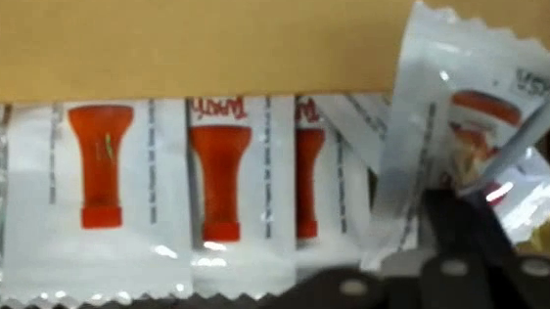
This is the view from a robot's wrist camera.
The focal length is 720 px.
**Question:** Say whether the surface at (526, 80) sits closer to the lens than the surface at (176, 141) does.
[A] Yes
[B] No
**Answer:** A

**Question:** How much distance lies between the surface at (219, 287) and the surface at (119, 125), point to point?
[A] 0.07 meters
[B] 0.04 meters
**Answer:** B

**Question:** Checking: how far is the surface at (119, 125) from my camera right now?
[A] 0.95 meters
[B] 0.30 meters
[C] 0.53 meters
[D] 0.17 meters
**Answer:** D

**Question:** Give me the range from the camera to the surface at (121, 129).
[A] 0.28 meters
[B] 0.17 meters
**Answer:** B

